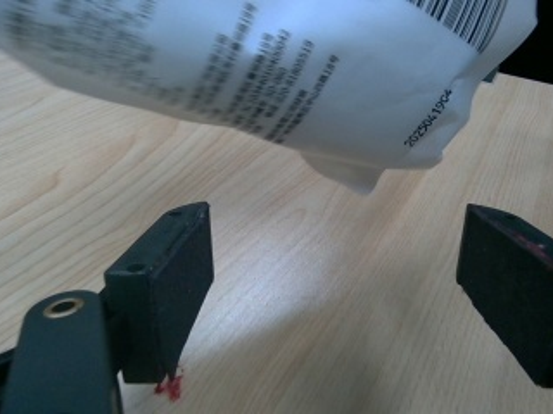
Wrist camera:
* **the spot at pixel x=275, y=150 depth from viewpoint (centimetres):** 24
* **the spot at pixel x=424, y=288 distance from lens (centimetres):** 15
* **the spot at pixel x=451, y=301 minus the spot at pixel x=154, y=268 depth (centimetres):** 8
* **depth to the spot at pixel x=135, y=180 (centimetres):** 21
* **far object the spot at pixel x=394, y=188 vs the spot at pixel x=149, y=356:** spot at pixel x=394, y=188
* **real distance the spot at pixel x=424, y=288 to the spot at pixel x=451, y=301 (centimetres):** 1
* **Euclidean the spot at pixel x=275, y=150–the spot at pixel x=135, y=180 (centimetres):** 8
